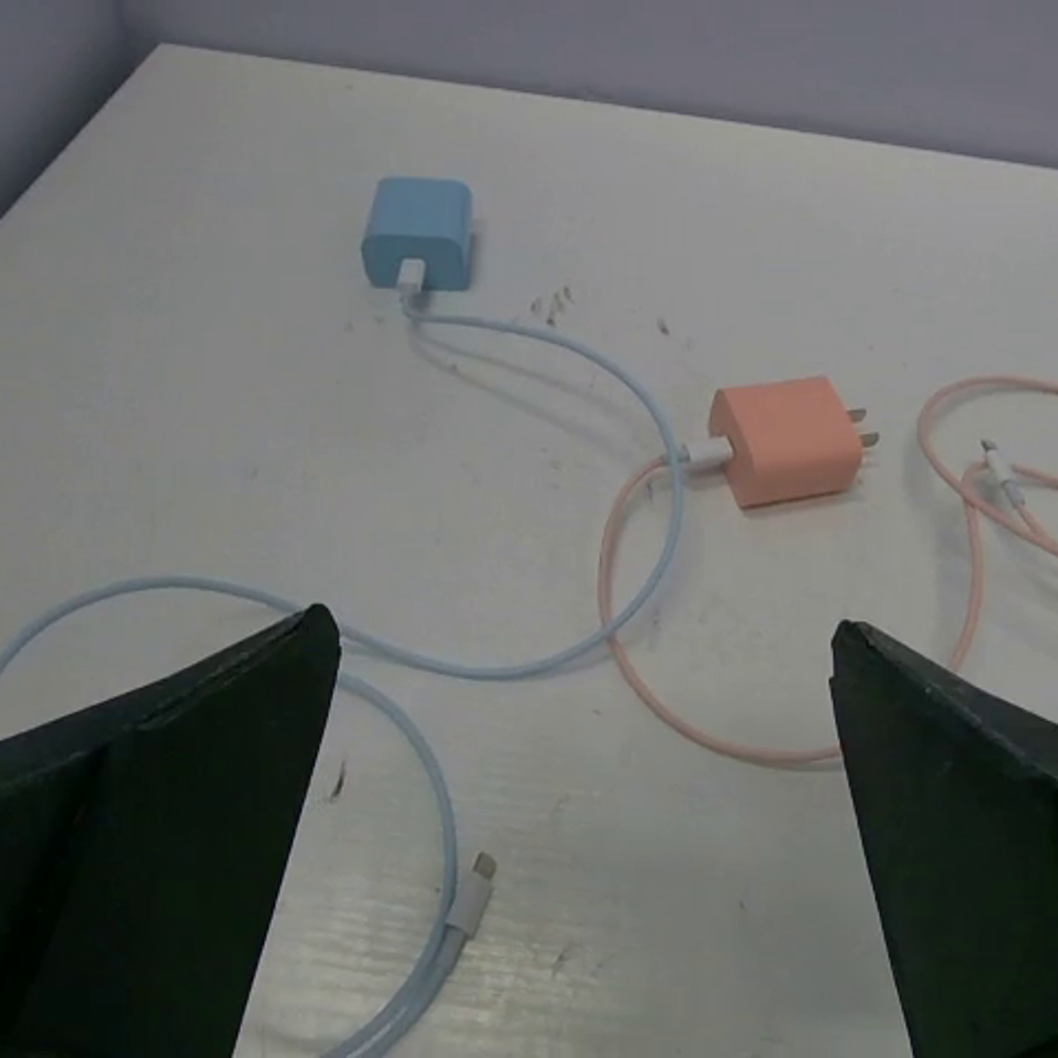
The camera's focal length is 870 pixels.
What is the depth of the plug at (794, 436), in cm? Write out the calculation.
True span ≈ 4.2 cm
Edges: (786, 383), (804, 496)
Span in the image = √((804 - 786)² + (496 - 383)²) = 114 px
Distance from the camera = focal length × true span / span in the image = 870 × 4.2 / 114 = 32.1 cm
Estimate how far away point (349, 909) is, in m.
0.223
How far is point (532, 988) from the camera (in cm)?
21.7
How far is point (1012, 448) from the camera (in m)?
0.342
